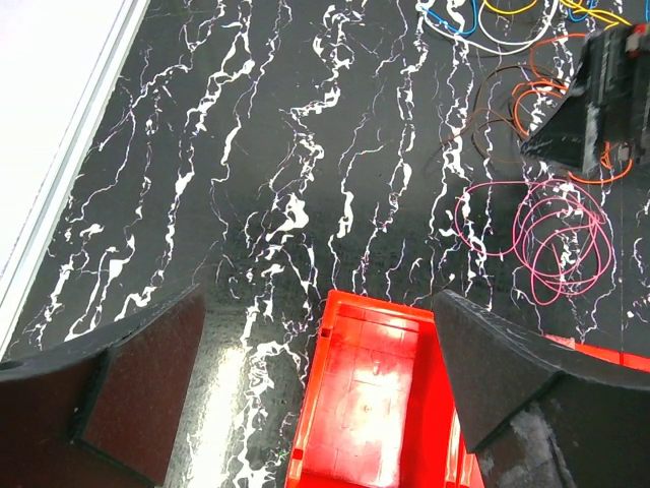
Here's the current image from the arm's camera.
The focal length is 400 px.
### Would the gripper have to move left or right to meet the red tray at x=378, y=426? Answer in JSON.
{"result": "right"}

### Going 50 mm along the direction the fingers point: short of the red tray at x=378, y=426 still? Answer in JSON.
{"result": false}

